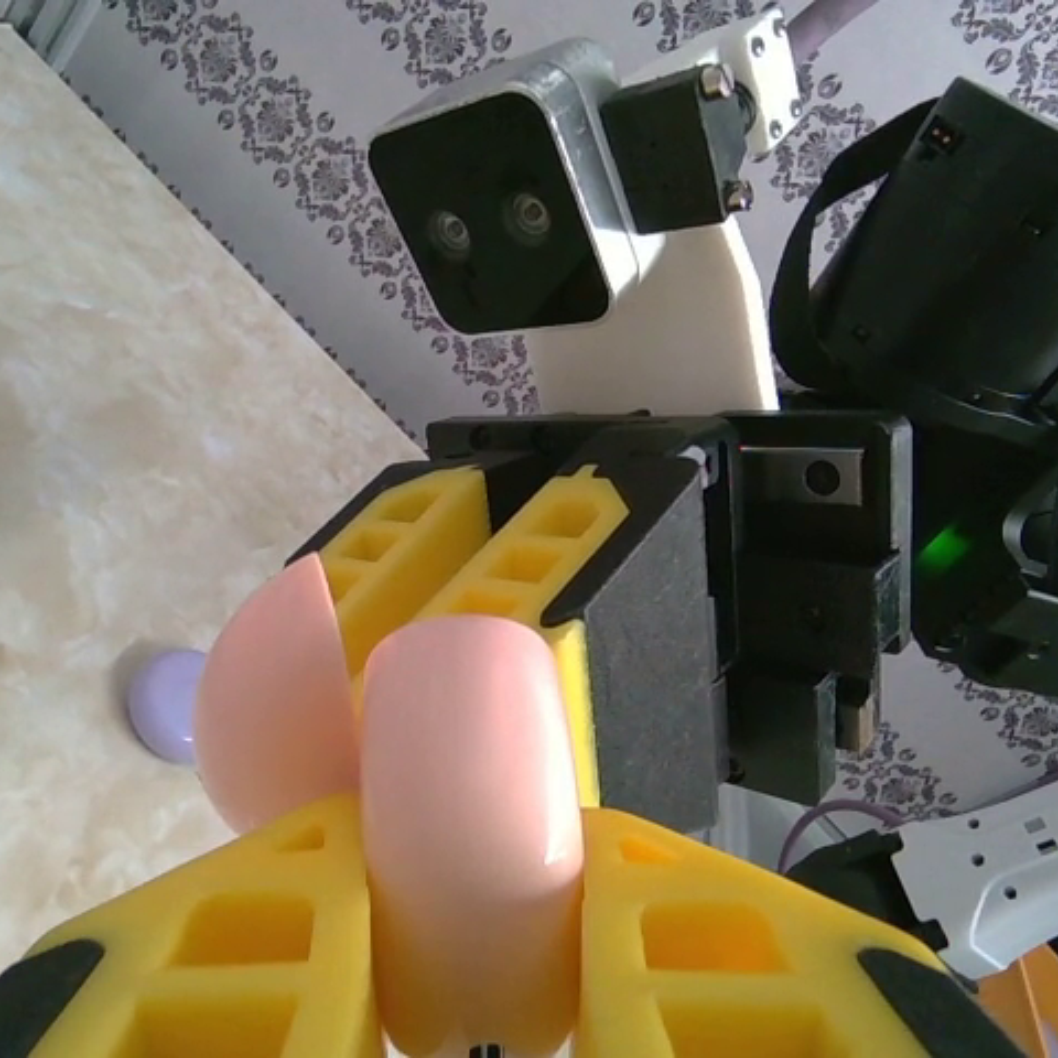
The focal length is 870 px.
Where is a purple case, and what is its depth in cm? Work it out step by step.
Position in the image: (170, 702)
Opposite edges: (156, 754), (167, 651)
Size in pixels = sqrt((167 - 156)^2 + (754 - 651)^2) = 104 px
Real size: about 4.2 cm
Distance = focal length * real size / size in pixels = 870 * 4.2 / 104 = 35.1 cm
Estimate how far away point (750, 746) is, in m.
0.156
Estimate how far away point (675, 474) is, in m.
0.130
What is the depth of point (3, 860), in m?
0.282
